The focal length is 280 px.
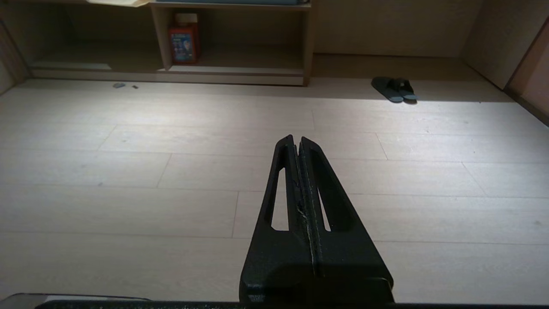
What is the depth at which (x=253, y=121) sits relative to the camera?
4.350 ft

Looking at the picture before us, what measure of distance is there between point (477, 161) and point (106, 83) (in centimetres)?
191.0

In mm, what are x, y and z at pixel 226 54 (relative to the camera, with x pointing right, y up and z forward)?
(-321, 640, 1763)

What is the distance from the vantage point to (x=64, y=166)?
1053 mm

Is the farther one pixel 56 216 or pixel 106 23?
pixel 106 23

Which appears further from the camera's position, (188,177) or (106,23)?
(106,23)

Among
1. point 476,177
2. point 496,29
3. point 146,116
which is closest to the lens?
point 476,177

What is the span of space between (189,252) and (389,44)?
1908 mm

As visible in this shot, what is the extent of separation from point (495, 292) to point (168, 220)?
956mm

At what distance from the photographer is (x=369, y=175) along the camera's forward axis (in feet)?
3.51

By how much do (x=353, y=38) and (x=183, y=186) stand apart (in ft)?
5.25

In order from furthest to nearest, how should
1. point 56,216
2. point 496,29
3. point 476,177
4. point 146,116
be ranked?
point 496,29, point 146,116, point 476,177, point 56,216

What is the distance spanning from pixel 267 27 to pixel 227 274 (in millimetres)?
1637

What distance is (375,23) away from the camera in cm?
188.5

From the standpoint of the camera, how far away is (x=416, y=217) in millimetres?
922

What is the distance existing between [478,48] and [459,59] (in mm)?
173

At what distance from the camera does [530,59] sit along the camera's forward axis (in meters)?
1.47

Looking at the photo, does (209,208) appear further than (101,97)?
No

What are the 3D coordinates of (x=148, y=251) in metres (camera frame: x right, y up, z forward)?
(-0.371, -0.281, 0.797)

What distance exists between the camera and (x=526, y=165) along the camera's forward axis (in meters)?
1.14

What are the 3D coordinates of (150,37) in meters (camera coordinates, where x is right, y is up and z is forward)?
(-0.866, 0.805, 1.893)

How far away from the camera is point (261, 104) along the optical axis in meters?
1.45

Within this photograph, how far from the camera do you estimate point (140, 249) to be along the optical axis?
799 mm
